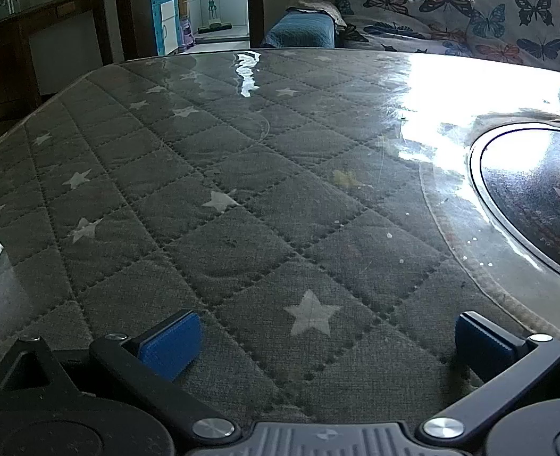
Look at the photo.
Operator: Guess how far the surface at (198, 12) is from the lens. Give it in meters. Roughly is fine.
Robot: 3.90 m.
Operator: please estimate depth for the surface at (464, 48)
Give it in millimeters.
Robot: 1476 mm.
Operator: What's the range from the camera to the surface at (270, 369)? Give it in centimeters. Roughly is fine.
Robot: 15 cm.
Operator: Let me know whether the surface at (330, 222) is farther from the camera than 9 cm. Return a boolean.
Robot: True
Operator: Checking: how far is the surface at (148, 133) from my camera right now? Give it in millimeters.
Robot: 329 mm.
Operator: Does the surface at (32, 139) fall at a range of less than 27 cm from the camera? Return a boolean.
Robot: False
